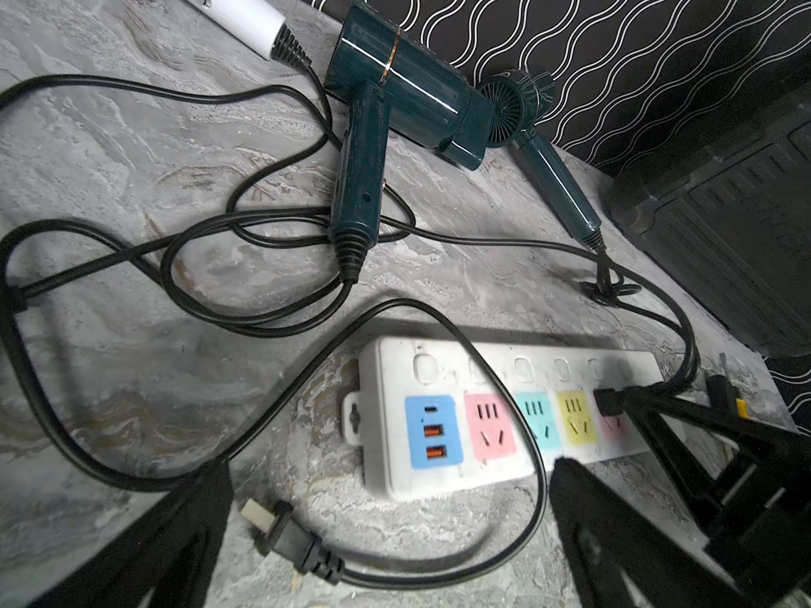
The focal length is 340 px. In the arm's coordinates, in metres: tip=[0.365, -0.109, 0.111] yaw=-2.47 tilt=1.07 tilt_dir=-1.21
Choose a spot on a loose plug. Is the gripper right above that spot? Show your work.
Loose plug: pixel (282, 532)
Going straight down, the gripper lands at: (296, 486)
Offset right in the image ≈ -0.010 m
Offset up in the image ≈ -0.016 m
Image right, in the arm's axes = (cos(yaw), sin(yaw)) = (cos(-2.47), sin(-2.47)) = (-0.783, -0.622)
Image up, in the arm's axes = (-sin(yaw), cos(yaw)) = (0.622, -0.783)
Move = offset right × image right + offset up × image up = -0.010 × (-0.783, -0.622) + (-0.016) × (0.622, -0.783) = (-0.002, 0.019) m
Goal = tip + move = (0.365, -0.109) + (-0.002, 0.019) = (0.363, -0.090) m
Distance to move = √((-0.002)² + 0.019²) = 0.019 m
Lined up (within 0.02 m)? 0.019 < 0.02, so yes
